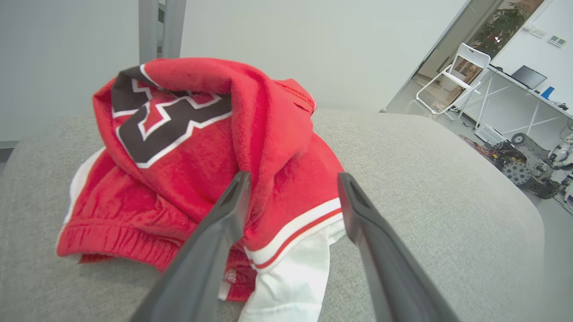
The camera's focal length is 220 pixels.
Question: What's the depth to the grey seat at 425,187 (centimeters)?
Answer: About 35.7 cm from the camera.

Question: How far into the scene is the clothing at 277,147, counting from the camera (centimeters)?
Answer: Close to 11.3 cm.

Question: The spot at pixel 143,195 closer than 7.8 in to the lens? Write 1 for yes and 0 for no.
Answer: 1

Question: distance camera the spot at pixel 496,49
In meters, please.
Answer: That's 2.936 m.

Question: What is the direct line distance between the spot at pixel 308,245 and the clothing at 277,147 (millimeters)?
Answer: Roughly 67 mm.

